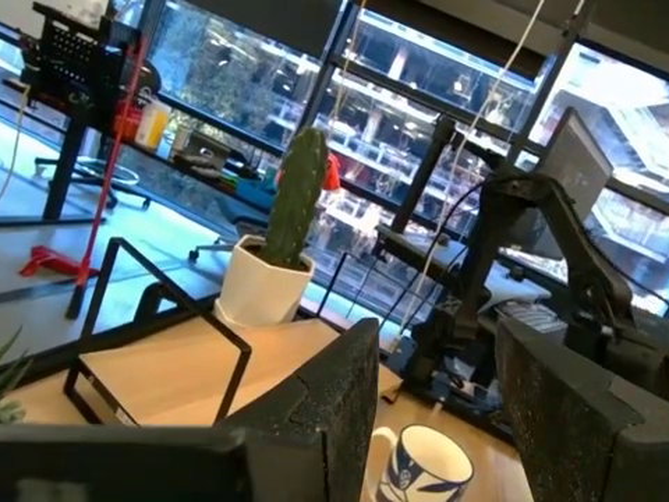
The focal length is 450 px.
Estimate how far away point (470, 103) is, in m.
3.462
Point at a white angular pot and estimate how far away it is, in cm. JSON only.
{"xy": [261, 292], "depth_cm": 69.4}
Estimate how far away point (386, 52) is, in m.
3.493
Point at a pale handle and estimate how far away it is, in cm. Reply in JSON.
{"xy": [388, 434], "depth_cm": 49.6}
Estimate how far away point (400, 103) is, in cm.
351.8
